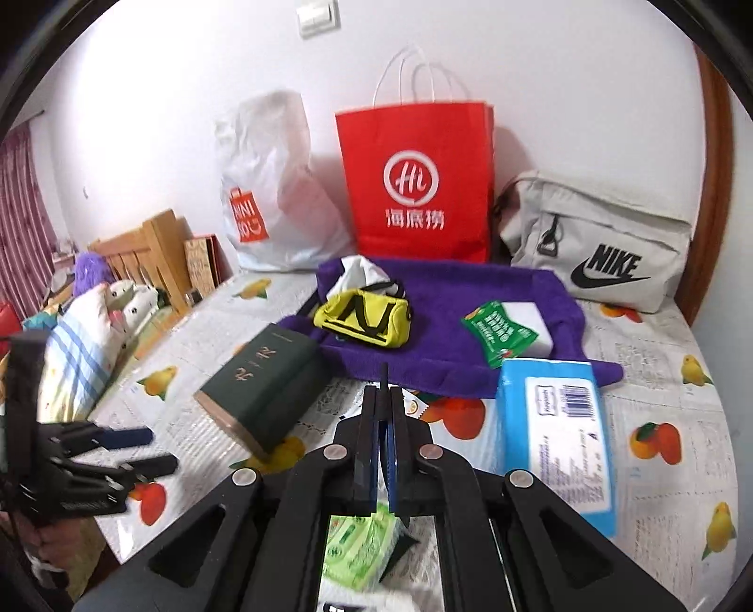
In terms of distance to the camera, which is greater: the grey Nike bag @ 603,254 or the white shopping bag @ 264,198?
the white shopping bag

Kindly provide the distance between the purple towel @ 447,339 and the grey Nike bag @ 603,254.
around 10.6 in

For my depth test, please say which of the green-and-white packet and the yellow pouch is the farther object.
the yellow pouch

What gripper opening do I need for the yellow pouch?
around 4.3 in

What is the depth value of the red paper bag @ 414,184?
around 15.7 in

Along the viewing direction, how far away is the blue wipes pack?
around 6.7 in

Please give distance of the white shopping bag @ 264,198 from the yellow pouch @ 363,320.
around 10.3 in

